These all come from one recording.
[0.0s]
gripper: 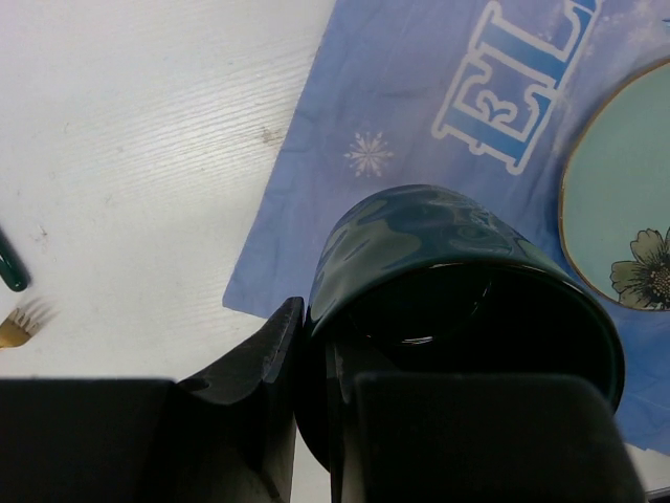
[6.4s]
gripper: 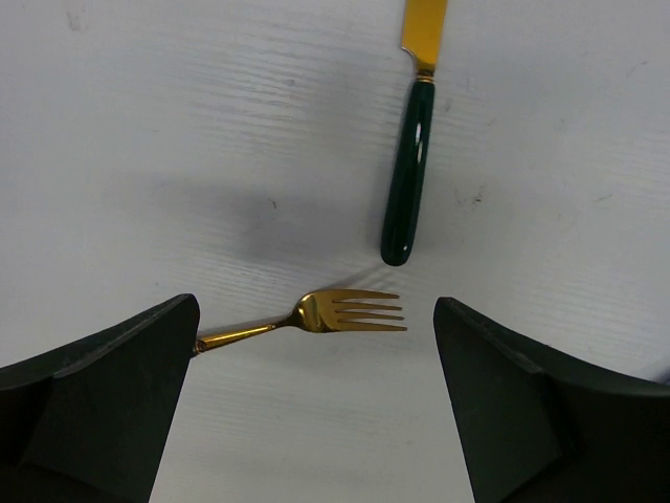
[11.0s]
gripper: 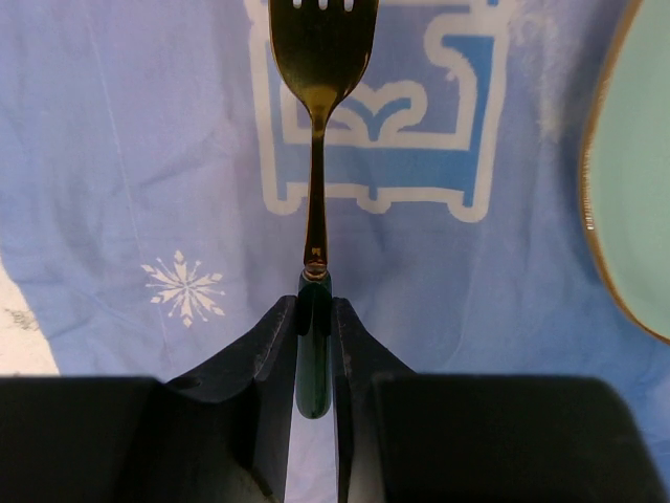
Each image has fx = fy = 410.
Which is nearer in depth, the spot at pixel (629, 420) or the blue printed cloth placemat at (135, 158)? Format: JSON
{"estimate": "spot at pixel (629, 420)"}
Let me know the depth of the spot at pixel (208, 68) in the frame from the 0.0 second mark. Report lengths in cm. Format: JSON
{"estimate_cm": 28.2}
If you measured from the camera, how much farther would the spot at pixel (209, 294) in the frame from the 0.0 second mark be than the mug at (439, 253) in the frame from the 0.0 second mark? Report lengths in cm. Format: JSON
{"estimate_cm": 22.3}
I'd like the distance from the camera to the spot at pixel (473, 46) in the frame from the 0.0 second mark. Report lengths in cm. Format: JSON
{"estimate_cm": 28.3}
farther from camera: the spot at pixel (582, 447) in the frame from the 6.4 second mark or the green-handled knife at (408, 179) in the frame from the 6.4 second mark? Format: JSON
{"estimate": "green-handled knife at (408, 179) in the frame from the 6.4 second mark"}
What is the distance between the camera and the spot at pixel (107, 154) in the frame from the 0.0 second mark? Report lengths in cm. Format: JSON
{"estimate_cm": 29.7}
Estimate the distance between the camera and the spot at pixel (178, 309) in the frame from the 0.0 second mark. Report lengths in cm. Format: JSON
{"estimate_cm": 33.7}
